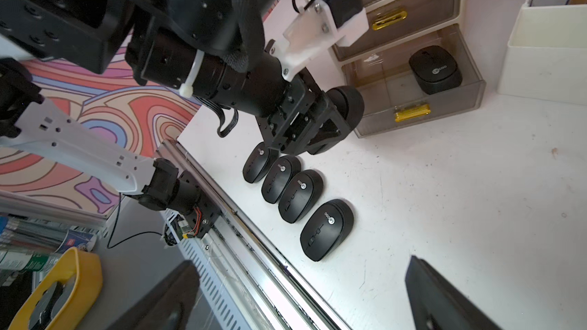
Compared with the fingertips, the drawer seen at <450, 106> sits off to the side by 22.1cm right.
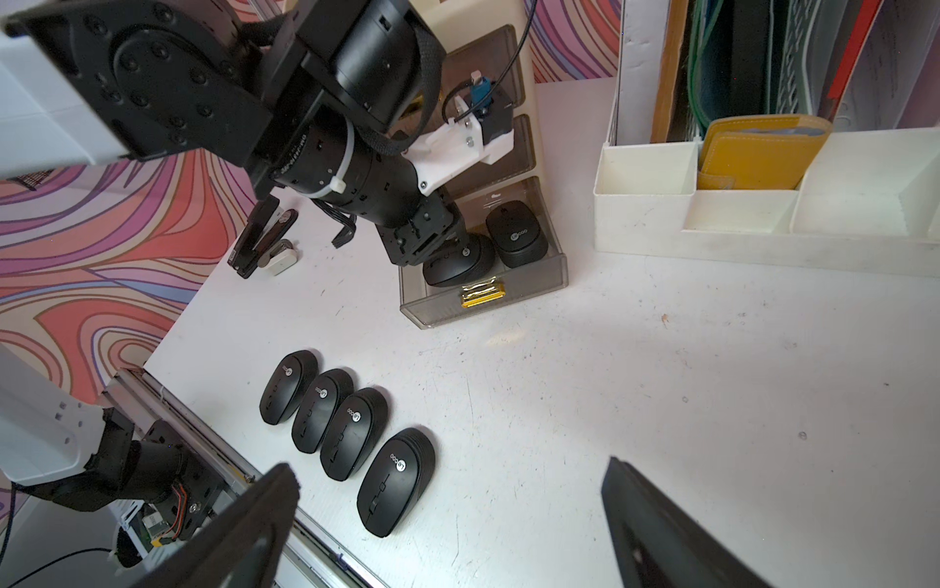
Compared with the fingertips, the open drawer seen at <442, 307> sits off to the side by 1.9cm left.
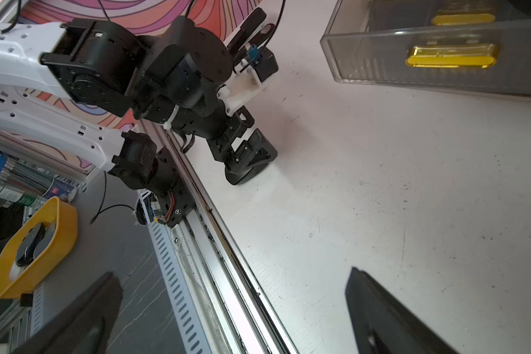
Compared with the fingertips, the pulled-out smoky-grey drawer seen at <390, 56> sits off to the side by 13.0cm right.
